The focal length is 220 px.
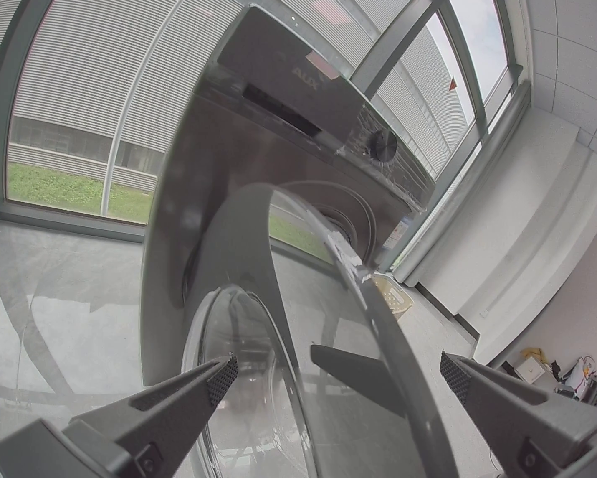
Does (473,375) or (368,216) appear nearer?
(473,375)

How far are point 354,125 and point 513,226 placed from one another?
2.59m

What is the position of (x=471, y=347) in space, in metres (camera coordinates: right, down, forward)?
(1.838, 1.186, 1.721)

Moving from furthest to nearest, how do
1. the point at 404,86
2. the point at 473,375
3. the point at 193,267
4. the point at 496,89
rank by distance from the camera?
the point at 496,89 > the point at 404,86 > the point at 193,267 > the point at 473,375

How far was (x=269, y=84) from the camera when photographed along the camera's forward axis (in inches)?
8.78

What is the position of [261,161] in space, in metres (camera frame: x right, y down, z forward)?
(-0.052, -0.106, 0.290)

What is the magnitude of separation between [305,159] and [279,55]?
0.482 ft

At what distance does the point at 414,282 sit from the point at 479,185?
1365 mm

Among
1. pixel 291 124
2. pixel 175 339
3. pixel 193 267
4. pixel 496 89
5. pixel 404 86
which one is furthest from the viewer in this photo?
pixel 496 89

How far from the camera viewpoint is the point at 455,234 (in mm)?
2117

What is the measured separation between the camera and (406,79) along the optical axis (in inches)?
40.45

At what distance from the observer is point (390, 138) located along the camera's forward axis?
33.9 cm

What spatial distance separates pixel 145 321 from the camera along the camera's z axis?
0.35m

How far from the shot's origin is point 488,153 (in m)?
1.62

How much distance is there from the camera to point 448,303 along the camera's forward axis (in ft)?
7.00

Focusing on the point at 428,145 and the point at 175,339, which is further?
the point at 428,145

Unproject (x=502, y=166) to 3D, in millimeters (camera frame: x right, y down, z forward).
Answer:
(2257, -861, 1719)

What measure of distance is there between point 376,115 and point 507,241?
253.4 cm

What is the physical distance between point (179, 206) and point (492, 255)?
275.4 centimetres

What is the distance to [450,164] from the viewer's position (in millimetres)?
1818

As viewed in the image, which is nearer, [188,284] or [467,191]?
[188,284]

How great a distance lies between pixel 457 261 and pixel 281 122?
8.642 feet

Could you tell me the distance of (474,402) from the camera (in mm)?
50
